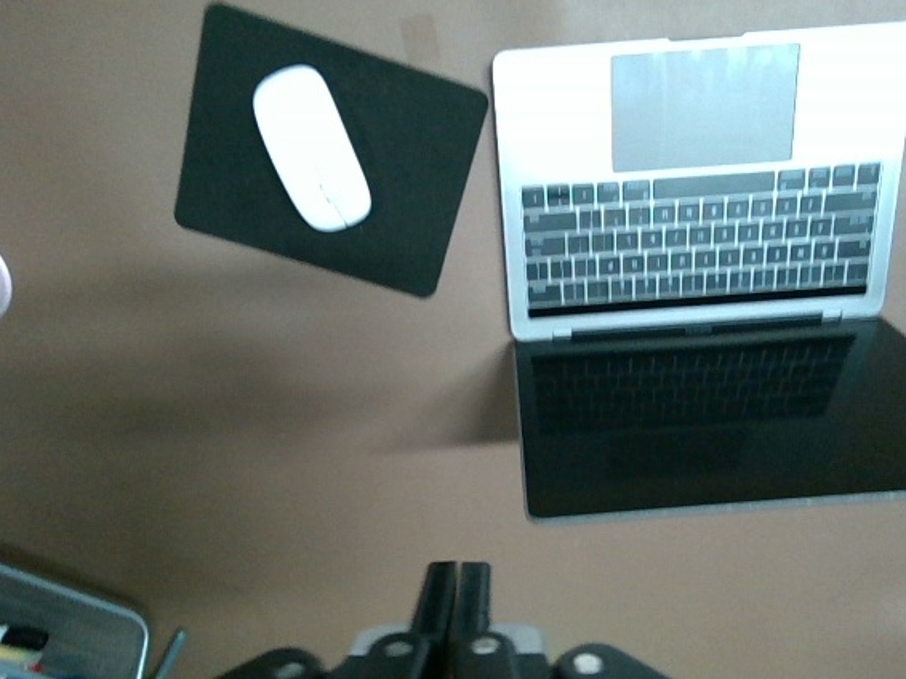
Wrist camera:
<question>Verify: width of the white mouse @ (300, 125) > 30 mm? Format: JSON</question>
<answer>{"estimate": true}</answer>
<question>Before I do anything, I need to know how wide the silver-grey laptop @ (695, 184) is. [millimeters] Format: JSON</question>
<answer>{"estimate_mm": 208}</answer>
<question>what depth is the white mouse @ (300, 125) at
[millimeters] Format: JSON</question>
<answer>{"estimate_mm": 432}</answer>
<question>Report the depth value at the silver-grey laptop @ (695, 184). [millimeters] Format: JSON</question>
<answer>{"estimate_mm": 464}</answer>
